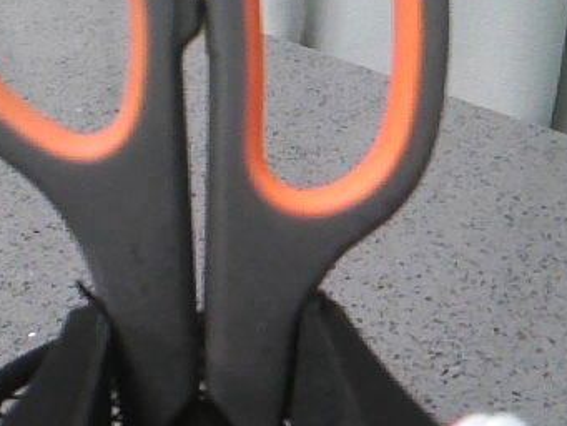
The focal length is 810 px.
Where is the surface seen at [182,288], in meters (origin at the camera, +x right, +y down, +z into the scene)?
(-0.015, 0.011, 0.122)

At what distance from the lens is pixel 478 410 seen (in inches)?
10.48

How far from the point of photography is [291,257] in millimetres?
122

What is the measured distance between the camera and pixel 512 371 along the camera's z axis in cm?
28.0

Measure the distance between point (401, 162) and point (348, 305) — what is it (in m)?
0.182

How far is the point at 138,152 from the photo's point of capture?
11.7cm

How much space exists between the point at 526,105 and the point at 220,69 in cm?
33.9

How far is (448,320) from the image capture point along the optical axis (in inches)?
11.76

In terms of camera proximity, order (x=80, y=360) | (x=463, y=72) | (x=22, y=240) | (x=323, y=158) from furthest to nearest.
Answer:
(x=463, y=72)
(x=323, y=158)
(x=22, y=240)
(x=80, y=360)

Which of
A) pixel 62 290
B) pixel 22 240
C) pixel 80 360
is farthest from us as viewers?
pixel 22 240

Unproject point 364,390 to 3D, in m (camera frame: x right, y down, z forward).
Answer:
(0.009, 0.019, 0.090)

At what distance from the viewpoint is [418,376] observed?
0.905 feet

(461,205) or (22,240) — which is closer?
(22,240)

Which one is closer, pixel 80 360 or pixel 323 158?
pixel 80 360

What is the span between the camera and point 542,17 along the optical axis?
0.401 m

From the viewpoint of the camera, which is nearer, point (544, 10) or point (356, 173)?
point (356, 173)

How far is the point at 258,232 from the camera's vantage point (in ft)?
0.397

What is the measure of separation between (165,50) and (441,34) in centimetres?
4.2

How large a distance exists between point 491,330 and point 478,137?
0.459ft

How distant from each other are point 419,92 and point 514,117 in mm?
319

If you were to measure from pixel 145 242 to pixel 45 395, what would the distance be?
3.6 centimetres

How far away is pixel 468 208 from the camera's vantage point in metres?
0.358

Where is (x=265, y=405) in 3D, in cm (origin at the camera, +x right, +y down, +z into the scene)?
(-0.3, 2.8, 12.3)
